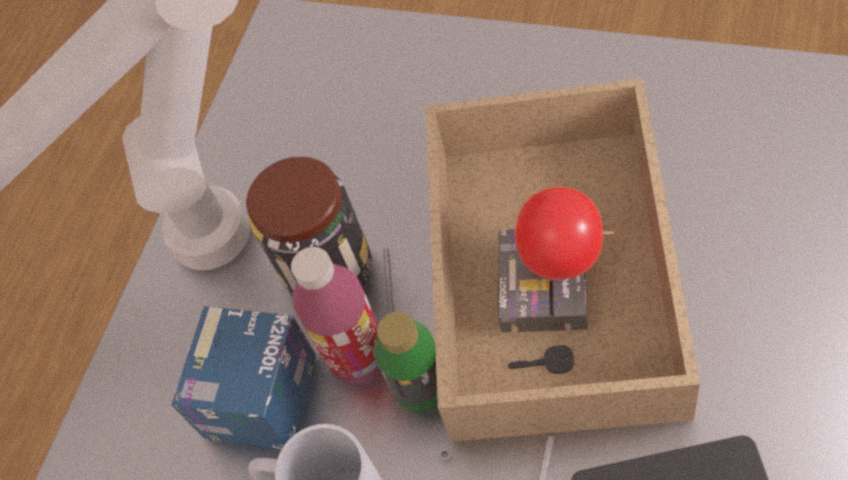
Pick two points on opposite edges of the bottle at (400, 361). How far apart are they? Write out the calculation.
Physical size ≈ 4.6 cm
Edges: (377, 362), (435, 360)
Apparent size = √((435 - 377)² + (362 - 360)²) = 58 px
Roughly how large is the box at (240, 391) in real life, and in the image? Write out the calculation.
Physical size ≈ 11.7 cm
Edges: (227, 441), (261, 312)
Apparent size = √((261 - 227)² + (441 - 312)²) = 133 px
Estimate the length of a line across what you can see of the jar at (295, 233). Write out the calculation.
Physical size ≈ 8.2 cm
Edges: (262, 247), (353, 210)
Apparent size = √((353 - 262)² + (247 - 210)²) = 98 px
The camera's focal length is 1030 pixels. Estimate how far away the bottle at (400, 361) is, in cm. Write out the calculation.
Distance = focal length × physical size / apparent size = 1030 × 4.6 / 58 = 81.7 cm
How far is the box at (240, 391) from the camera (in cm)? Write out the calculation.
Distance = focal length × physical size / apparent size = 1030 × 11.7 / 133 = 90.6 cm
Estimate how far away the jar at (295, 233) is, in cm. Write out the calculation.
Distance = focal length × physical size / apparent size = 1030 × 8.2 / 98 = 86.2 cm
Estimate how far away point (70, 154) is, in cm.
206.2
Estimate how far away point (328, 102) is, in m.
1.08
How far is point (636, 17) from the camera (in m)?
2.01
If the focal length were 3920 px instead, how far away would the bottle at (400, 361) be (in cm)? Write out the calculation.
Distance = focal length × physical size / apparent size = 3920 × 4.6 / 58 = 310.9 cm
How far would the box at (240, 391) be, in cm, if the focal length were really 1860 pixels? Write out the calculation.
Distance = focal length × physical size / apparent size = 1860 × 11.7 / 133 = 163.6 cm
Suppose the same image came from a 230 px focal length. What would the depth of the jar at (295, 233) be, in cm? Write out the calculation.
Distance = focal length × physical size / apparent size = 230 × 8.2 / 98 = 19.2 cm
